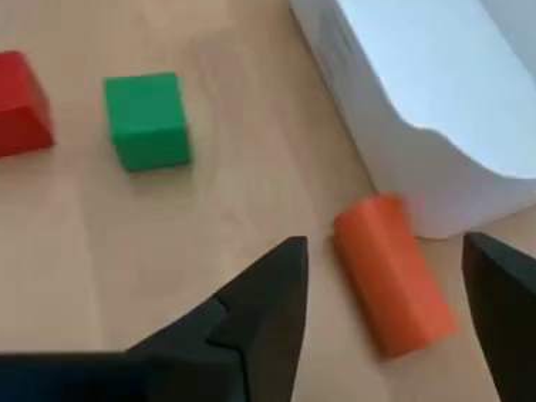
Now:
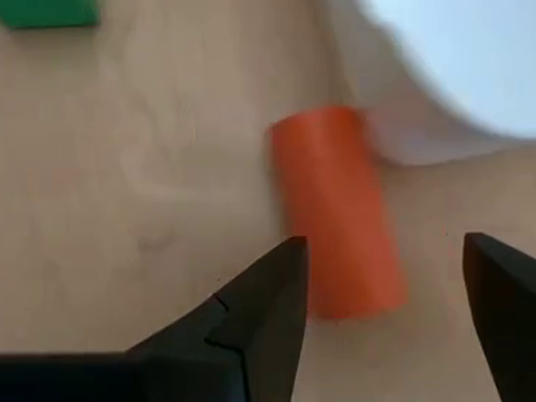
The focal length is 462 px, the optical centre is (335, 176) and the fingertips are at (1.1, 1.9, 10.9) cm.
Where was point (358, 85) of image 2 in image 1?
[387, 184]
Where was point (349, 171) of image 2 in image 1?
[399, 237]
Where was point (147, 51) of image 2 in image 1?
[230, 178]
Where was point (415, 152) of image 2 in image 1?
[444, 221]
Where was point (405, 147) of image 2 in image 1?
[437, 217]
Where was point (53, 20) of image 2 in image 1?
[164, 161]
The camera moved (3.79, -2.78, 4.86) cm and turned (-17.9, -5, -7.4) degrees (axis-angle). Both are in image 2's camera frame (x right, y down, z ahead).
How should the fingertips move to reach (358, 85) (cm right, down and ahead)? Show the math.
Same point in image 1: (387, 184)
Lens distortion: small
Corrected for the turn = (387, 184) rotated by (17.9, 5, 7.4) degrees = (440, 45)
Shift in x = 440 − 358 = 82 px
Pixels from centre = 440 − 335 = 105 px
Depth = (focal length × move right − pixels from centre × move ahead) ÷ shift = (462 × 3.79 − 105 × 4.86) ÷ 82 = (1750.98 − 510.3) ÷ 82 = 1240.68 ÷ 82 = 15.1 cm
Right of the camera = (x − centre x) × depth ÷ focal length = (358 − 335) × 15.1 ÷ 462 = 0.8 cm
Down from the camera = (y − centre y) × depth ÷ focal length = (85 − 176) × 15.1 ÷ 462 = -3.0 cm
From the fingertips = (right, down, depth) − fingertips = (0.8, -3.0, 15.1) − (1.1, 1.9, 10.9) = (-0.3, -4.9, 4.2) cm
Would the fingertips close on that exact spot? no
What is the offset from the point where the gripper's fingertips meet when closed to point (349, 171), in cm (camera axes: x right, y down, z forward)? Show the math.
Same point in image 1: (399, 237)
Lens distortion: small
Corrected for the turn = (399, 237) rotated by (17.9, 5, 7.4) degrees = (442, 102)
Shift in x = 442 − 349 = 93 px
Pixels from centre = 442 − 335 = 107 px
Depth = (focal length × move right − pixels from centre × move ahead) ÷ shift = (462 × 3.79 − 107 × 4.86) ÷ 93 = (1750.98 − 520.02) ÷ 93 = 1230.96 ÷ 93 = 13.2 cm
Right of the camera = (x − centre x) × depth ÷ focal length = (349 − 335) × 13.2 ÷ 462 = 0.4 cm
Down from the camera = (y − centre y) × depth ÷ focal length = (171 − 176) × 13.2 ÷ 462 = -0.1 cm
From the fingertips = (right, down, depth) − fingertips = (0.4, -0.1, 13.2) − (1.1, 1.9, 10.9) = (-0.7, -2.0, 2.3) cm
Would the fingertips close on that exact spot? no
